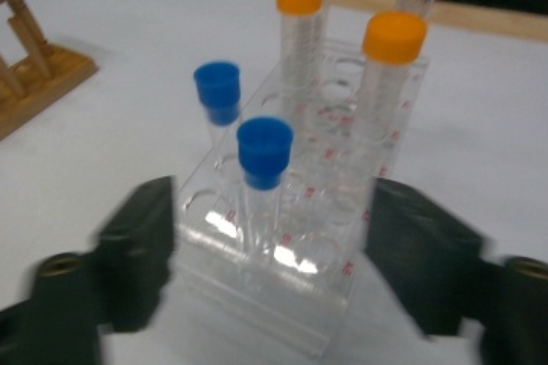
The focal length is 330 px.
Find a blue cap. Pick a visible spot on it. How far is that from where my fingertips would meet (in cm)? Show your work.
Where the fingertips would meet: at (264, 201), depth: about 11.2 cm
Blue cap: at (264, 134), depth: about 9.5 cm
Ahead = object depth - fingertip depth = 9.5 - 11.2 = -1.7 cm
Right of the fingertips: about -0.1 cm
Down from the fingertips: about -2.0 cm
Total distance = sqrt(ahead^2 + right^2 + down^2) = sqrt((-1.7)^2 + (-0.1)^2 + (-2.0)^2) = 2.6 cm
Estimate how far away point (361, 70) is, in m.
0.188
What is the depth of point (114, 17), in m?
0.408
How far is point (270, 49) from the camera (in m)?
0.335
